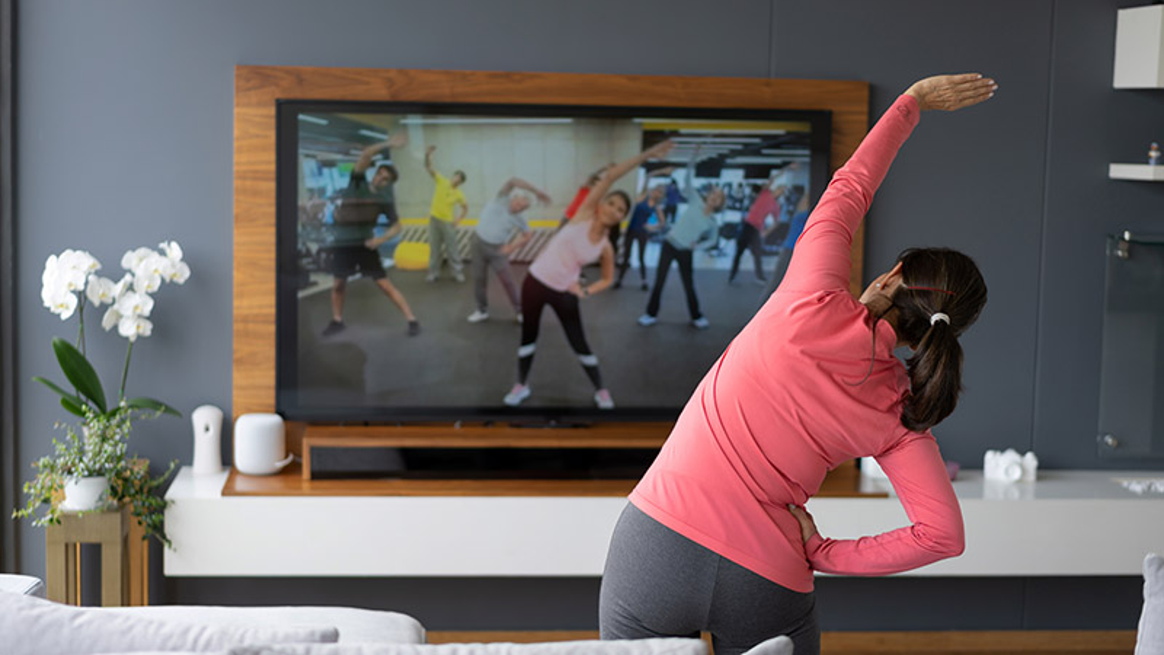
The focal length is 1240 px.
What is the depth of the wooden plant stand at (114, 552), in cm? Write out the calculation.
Endpoints: (45, 555), (149, 556)
Actual size ~ 29.4 cm
Size in the image = sqrt((149 - 45)**2 + (556 - 555)**2) = 104 px
Distance = focal length * actual size / size in the image = 1240 * 29.4 / 104 = 350.5 cm
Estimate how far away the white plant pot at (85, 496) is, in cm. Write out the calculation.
Endpoints: (63, 494), (107, 494)
Actual size ~ 12.5 cm
Size in the image = 107 - 63 = 44 px
Distance = focal length * actual size / size in the image = 1240 * 12.5 / 44 = 352.3 cm
